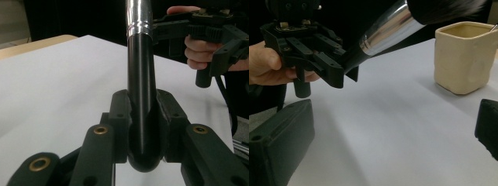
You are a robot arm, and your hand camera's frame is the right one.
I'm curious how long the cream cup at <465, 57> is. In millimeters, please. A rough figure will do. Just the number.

137

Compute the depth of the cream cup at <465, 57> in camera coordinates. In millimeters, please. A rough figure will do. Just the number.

267

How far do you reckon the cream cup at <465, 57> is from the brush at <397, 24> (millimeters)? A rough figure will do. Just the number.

207

